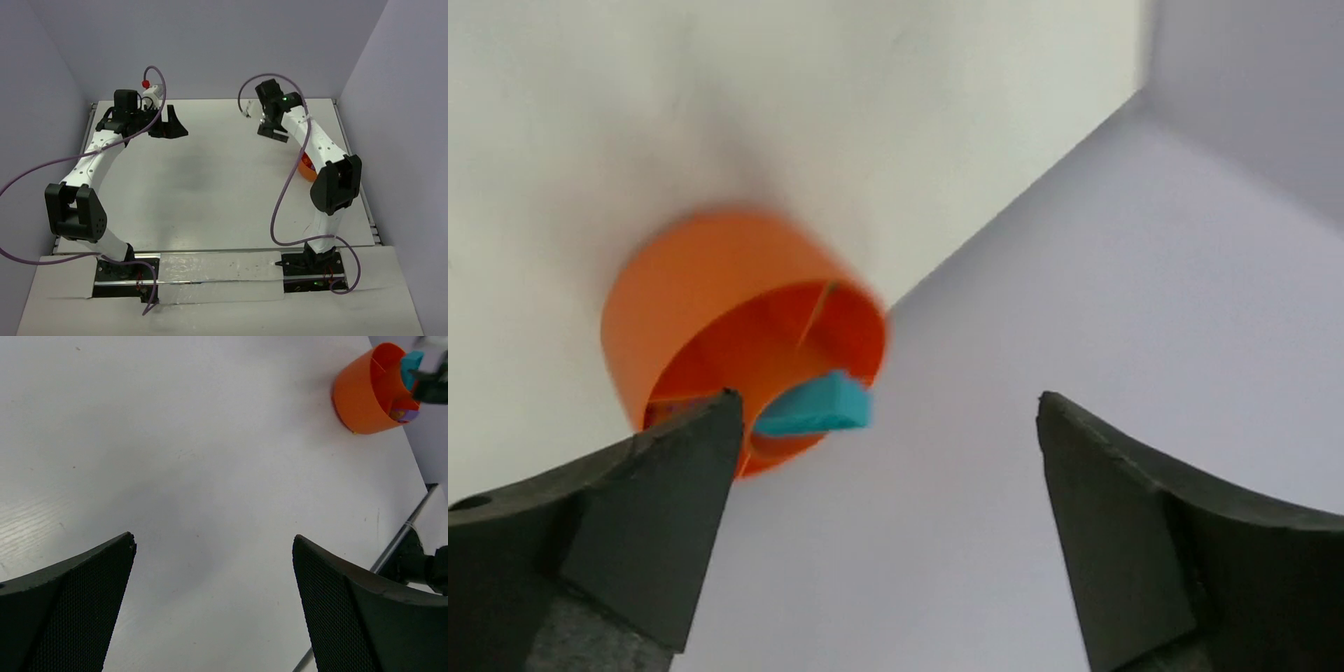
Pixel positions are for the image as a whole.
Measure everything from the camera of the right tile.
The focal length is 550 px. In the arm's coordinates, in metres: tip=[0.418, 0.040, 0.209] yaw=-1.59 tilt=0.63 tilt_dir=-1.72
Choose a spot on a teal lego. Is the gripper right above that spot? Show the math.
Teal lego: at (817, 407)
Spot straight below the gripper: (640, 82)
Error right in the picture ≈ 0.001 m
Error up in the picture ≈ -0.117 m
Picture right, in the arm's axes = (cos(yaw), sin(yaw)) = (cos(-1.59), sin(-1.59)) = (-0.019, -1.000)
Picture up, in the arm's axes = (-sin(yaw), cos(yaw)) = (1.000, -0.019)
Move = error right * picture right + error up * picture up = 0.001 * (-0.019, -1.000) + (-0.117) * (1.000, -0.019) = (-0.117, 0.001) m
New position = tip + move = (0.418, 0.040) + (-0.117, 0.001) = (0.301, 0.041) m
Distance to move = sqrt((-0.117)^2 + 0.001^2) = 0.117 m
Lined up (within 0.02 m)? 0.117 >= 0.02, so no
